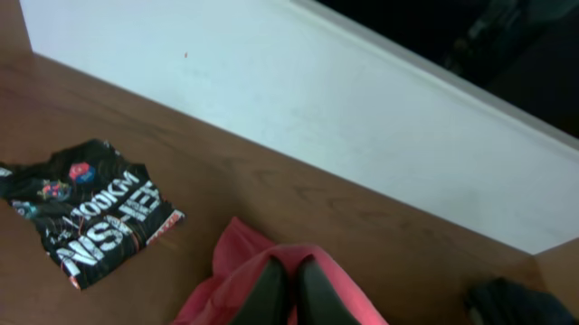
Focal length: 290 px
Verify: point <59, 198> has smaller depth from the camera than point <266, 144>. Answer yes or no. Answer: Yes
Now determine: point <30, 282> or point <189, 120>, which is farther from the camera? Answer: Point <189, 120>
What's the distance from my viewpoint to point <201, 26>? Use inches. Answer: 23.6 inches
